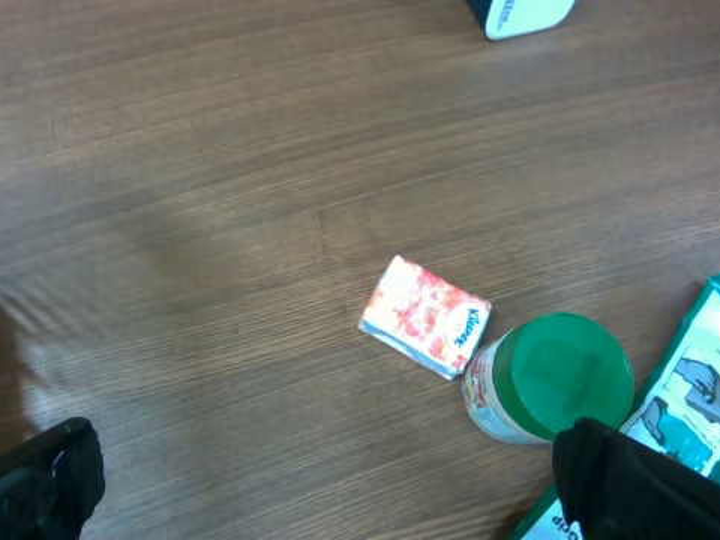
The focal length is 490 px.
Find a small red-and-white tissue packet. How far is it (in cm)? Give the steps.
Pixel: (422, 315)
Endpoints: (373, 291), (476, 344)
Span in the image = √((476 - 373)² + (344 - 291)²) = 116 px
Physical span ≈ 7.4 cm
Distance from the camera = focal length · physical span / span in the image = 490 · 7.4 / 116 = 31.3 cm
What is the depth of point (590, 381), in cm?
24.9
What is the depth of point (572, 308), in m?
0.353
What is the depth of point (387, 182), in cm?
38.0
